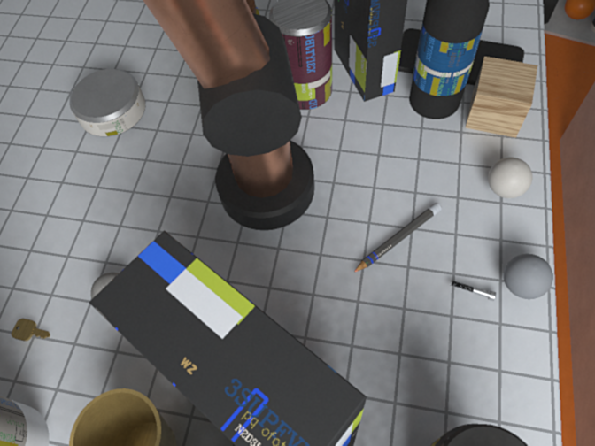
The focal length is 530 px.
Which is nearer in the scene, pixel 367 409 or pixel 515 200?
pixel 367 409

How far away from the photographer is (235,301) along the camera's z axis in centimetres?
30.0

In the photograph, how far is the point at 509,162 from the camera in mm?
545

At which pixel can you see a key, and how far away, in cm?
(27, 330), 52.9 cm

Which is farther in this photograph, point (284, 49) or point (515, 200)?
point (515, 200)

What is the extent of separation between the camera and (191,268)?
1.021 ft

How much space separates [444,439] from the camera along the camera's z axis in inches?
13.66

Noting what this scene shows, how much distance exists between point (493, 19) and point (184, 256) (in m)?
0.578

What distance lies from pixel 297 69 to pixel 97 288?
0.310m

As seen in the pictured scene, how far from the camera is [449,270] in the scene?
0.537 meters

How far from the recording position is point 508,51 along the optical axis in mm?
662

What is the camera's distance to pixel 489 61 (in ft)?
1.941

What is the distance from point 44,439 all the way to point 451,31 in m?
0.534

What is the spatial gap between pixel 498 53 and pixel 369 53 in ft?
0.621

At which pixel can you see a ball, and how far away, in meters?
(528, 276), 0.486 meters

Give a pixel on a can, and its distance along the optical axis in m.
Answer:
(107, 102), 0.628 m

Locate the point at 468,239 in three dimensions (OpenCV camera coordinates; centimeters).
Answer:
(17.6, 1.7, 55.2)

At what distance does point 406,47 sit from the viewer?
676 mm

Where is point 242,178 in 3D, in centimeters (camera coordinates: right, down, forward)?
(-5.5, -4.4, 52.9)
